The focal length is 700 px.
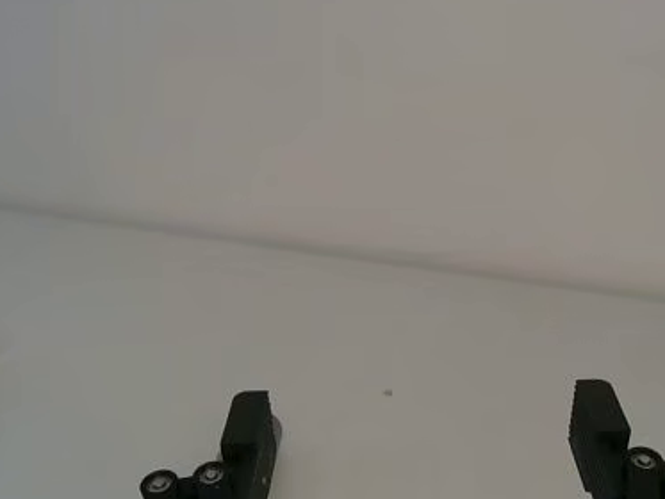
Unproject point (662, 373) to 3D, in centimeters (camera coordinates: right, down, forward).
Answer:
(20.1, 7.5, 40.6)

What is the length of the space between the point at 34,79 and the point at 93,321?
26.1 cm

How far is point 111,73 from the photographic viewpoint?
627 mm

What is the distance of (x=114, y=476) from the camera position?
0.36 m

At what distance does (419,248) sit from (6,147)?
0.41 meters

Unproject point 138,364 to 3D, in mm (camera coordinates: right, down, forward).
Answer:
(-125, 75, 461)

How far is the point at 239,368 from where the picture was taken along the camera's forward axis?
44.8 cm

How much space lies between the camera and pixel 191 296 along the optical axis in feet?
1.78

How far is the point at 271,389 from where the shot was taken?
0.42 m

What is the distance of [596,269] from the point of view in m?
0.53

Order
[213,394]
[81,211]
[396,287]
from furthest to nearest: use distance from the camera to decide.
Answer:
[81,211] → [396,287] → [213,394]

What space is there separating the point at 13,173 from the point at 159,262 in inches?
8.60

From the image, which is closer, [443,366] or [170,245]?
[443,366]

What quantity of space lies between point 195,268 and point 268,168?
10.4 cm

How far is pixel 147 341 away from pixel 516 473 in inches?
10.70

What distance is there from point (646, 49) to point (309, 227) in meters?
0.30

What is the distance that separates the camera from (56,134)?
2.220 ft

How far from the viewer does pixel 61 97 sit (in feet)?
2.15

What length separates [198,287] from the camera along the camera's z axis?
21.97 inches

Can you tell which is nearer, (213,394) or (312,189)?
(213,394)

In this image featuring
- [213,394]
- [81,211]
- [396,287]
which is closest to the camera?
[213,394]

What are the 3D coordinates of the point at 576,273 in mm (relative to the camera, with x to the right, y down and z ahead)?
(192, 19, 538)

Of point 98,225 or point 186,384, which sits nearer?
point 186,384
